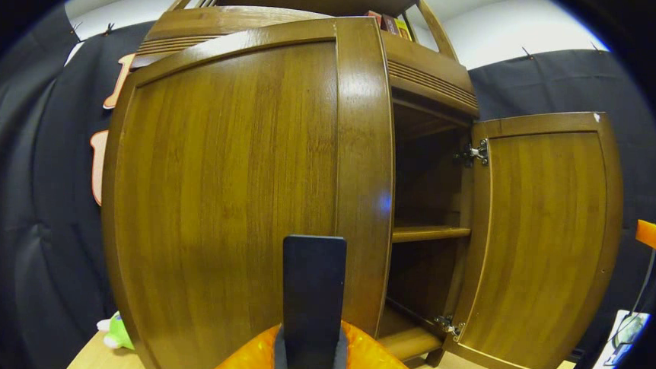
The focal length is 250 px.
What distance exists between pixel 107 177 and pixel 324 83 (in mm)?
242

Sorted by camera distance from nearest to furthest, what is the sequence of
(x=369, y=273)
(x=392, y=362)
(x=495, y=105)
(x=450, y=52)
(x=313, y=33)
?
(x=392, y=362) < (x=369, y=273) < (x=313, y=33) < (x=450, y=52) < (x=495, y=105)

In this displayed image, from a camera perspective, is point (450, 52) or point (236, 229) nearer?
point (236, 229)

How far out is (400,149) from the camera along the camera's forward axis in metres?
0.643

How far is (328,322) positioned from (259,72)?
19.3cm

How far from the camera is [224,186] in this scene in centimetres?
16.2

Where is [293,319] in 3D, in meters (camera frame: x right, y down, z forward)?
(-0.015, 0.071, 0.097)

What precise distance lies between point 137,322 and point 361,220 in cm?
28.0

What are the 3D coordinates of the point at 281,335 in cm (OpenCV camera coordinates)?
(-2.2, 8.6, 9.9)

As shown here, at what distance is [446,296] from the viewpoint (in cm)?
43.3

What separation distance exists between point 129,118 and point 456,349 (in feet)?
2.326

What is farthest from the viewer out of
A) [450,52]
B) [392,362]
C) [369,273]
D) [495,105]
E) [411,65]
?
[495,105]

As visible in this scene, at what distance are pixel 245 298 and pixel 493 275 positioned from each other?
0.420 meters

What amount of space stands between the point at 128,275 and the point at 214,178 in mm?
165

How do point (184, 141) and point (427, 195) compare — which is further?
point (427, 195)

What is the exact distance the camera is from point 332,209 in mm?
153

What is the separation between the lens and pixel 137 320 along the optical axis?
16.9cm

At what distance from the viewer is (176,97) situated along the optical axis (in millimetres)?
176

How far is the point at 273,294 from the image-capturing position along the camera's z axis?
14.9cm

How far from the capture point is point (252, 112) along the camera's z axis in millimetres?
164

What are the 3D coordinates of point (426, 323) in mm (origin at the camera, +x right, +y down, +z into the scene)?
(249, 366, 460)

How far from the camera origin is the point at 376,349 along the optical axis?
0.086 metres

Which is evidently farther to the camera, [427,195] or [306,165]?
[427,195]
